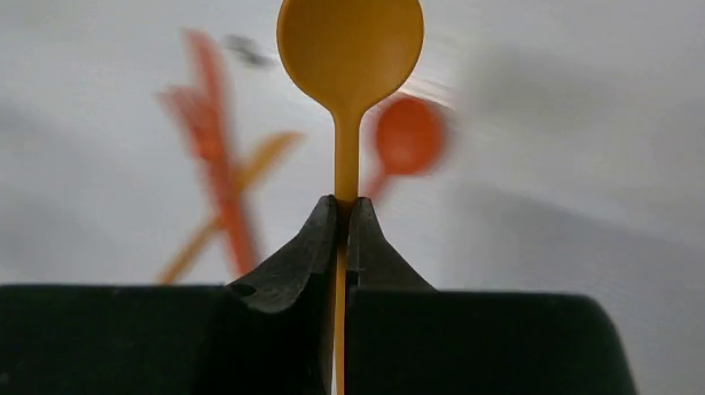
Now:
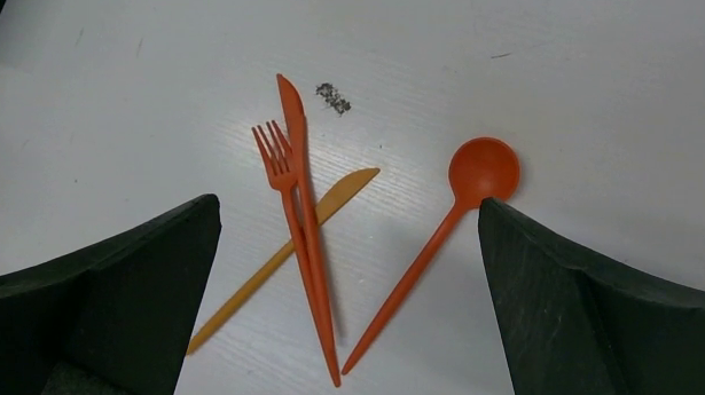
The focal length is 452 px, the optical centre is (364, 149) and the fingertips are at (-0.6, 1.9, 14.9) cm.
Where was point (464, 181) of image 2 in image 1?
[386, 149]
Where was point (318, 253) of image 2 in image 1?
[243, 224]
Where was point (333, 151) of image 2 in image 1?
[254, 110]
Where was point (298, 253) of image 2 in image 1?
[226, 229]
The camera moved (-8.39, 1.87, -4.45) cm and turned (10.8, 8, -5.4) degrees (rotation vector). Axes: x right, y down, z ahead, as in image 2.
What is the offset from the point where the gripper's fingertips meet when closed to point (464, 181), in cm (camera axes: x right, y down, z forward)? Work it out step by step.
In image 1: (386, 149)
Lens distortion: small
Without the rotation = (386, 149) rotated by (-10.8, -8, 5.4) degrees = (318, 234)
Parallax in x = 318 - 464 = -146 px
Pixels from centre = 318 - 364 = -46 px
Depth = (focal length · move right - pixels from centre · move ahead) / parallax = (452 · (-8.39) - (-46) · (-4.45)) / (-146) = (-3792.28 - 204.7) / (-146) = -3996.98 / (-146) = 27.4 cm
Right of the camera = (x - centre x) · depth / focal length = (464 - 364) · 27.4 / 452 = 6.1 cm
Down from the camera = (y - centre y) · depth / focal length = (181 - 149) · 27.4 / 452 = 1.9 cm
Offset = (right, down, depth) - fingertips = (6.1, 1.9, 27.4) - (-0.6, 1.9, 14.9) = (6.7, 0.0, 12.5) cm
Between the fingers? no
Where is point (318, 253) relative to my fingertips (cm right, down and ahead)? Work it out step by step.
In image 1: (243, 224)
Lens distortion: small
Without the rotation = (243, 224) rotated by (-10.8, -8, 5.4) degrees = (152, 306)
Parallax in x = 152 - 318 = -166 px
Pixels from centre = 152 - 364 = -212 px
Depth = (focal length · move right - pixels from centre · move ahead) / parallax = (452 · (-8.39) - (-212) · (-4.45)) / (-166) = (-3792.28 - 943.4) / (-166) = -4735.68 / (-166) = 28.5 cm
Right of the camera = (x - centre x) · depth / focal length = (318 - 364) · 28.5 / 452 = -2.9 cm
Down from the camera = (y - centre y) · depth / focal length = (253 - 149) · 28.5 / 452 = 6.6 cm
Offset = (right, down, depth) - fingertips = (-2.9, 6.6, 28.5) - (-0.6, 1.9, 14.9) = (-2.3, 4.7, 13.6) cm
Between the fingers? no
